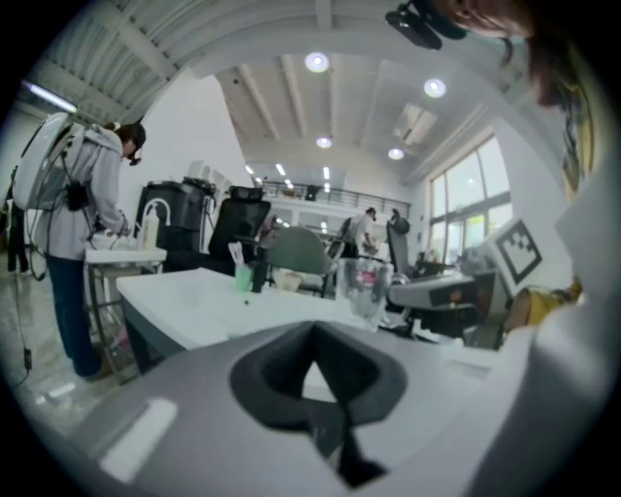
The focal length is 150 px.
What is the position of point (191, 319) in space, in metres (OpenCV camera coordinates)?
(-0.262, 0.157, 0.247)

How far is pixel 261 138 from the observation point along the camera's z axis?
617.6 cm

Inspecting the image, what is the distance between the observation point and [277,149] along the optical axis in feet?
20.374

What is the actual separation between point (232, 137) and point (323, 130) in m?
4.717

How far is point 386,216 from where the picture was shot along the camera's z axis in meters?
5.915

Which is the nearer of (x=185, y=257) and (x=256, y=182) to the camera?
(x=185, y=257)

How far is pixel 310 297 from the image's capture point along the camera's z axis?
1.886ft

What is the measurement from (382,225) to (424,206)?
1960 millimetres

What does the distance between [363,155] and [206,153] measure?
6.282 m

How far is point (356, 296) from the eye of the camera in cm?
17.5

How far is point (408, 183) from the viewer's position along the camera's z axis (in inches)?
229.29

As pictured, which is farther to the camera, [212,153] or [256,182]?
[256,182]

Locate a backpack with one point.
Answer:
(41,167)

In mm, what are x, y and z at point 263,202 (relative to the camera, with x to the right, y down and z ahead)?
(-426, -408, 1232)

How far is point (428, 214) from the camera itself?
4.911 m

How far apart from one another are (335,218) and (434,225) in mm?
4137

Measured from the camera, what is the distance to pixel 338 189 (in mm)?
6186

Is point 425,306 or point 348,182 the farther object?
point 348,182

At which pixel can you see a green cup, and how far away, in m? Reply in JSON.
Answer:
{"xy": [244, 277], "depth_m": 0.491}
